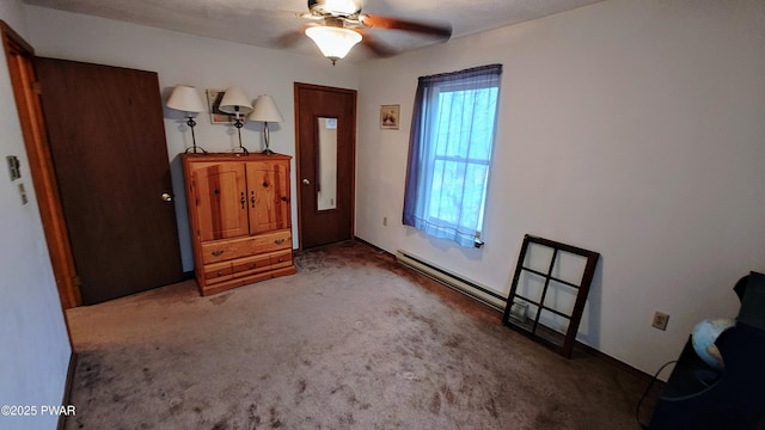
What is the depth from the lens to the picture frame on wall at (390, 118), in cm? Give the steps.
Edge pixels: (390, 104), (390, 129)
True size across the line of sight ≈ 27.9 cm
Size in pixels = 129 - 104 = 25 px
Focal length ≈ 310 px
Distance = focal length * true size / size in pixels = 310 * 27.9 / 25 = 346.0 cm
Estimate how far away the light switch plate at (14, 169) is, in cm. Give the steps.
Edge pixels: (12, 155), (16, 180)
True size across the line of sight ≈ 11.9 cm
Size in pixels = sqrt((16 - 12)^2 + (180 - 155)^2) = 25 px
Distance = focal length * true size / size in pixels = 310 * 11.9 / 25 = 147.6 cm
